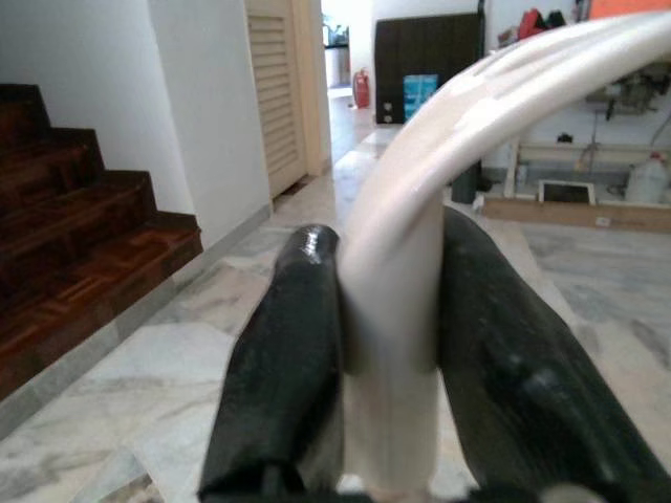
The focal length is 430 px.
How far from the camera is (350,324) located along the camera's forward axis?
74mm

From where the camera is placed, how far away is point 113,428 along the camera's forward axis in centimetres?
100.7

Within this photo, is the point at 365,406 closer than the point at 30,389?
Yes

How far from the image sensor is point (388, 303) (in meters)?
0.07

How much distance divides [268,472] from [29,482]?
1150 mm

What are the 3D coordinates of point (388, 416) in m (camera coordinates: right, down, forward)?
(0.011, 0.035, 0.086)

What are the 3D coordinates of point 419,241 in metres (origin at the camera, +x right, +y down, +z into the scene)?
(0.013, -0.001, 0.066)

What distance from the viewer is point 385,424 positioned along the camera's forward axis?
0.09m

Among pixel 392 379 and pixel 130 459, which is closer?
pixel 392 379

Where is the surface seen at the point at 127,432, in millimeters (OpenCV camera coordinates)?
(-490, 439, 993)

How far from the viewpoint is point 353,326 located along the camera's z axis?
0.07 meters

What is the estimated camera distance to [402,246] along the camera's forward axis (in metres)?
0.07

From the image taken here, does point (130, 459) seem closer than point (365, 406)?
No

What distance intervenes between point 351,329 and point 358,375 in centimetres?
1.2

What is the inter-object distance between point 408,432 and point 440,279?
0.04 metres

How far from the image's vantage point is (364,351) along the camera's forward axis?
0.08 metres

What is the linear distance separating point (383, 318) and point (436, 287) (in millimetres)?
10

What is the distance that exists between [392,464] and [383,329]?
4.1 centimetres

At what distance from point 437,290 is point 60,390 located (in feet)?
4.36

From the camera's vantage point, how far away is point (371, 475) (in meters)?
0.10

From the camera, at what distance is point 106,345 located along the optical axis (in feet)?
4.06
